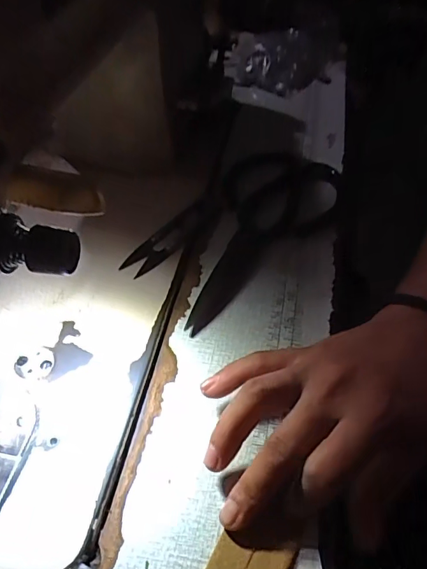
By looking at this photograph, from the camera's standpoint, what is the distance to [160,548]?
228 millimetres

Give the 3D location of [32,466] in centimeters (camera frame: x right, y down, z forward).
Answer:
(-9.7, 9.9, 25.3)

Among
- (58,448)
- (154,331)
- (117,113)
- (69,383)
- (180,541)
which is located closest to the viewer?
(180,541)

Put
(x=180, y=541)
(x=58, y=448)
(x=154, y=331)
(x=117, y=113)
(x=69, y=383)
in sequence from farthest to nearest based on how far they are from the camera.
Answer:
(x=117, y=113) → (x=154, y=331) → (x=69, y=383) → (x=58, y=448) → (x=180, y=541)

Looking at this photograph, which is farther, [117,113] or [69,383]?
[117,113]

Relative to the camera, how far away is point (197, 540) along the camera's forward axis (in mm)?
231

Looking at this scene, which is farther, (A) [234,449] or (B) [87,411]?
(B) [87,411]

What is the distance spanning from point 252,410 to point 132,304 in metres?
0.136

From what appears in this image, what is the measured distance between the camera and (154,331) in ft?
1.055

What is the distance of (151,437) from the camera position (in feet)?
0.873

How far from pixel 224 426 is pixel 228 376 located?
0.033 m

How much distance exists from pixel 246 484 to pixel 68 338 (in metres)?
0.154

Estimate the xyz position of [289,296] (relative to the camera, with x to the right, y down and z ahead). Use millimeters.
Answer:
(55, 9, 343)

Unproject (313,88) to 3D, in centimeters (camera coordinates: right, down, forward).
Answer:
(12.0, -23.5, 57.3)

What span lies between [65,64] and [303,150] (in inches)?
9.12

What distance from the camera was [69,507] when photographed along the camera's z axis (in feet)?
0.786

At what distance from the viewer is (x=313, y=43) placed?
24.12 inches

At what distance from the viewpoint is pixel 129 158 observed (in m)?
0.440

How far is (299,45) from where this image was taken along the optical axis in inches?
23.91

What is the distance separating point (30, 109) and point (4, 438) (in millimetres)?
325

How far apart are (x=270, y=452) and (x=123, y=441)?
3.53 inches

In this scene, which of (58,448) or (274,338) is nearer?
(58,448)

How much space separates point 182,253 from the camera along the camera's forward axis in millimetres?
367
